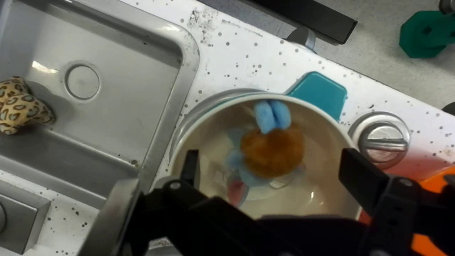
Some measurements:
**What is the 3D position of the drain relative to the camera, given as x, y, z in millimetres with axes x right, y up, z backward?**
[-166, 55, -302]

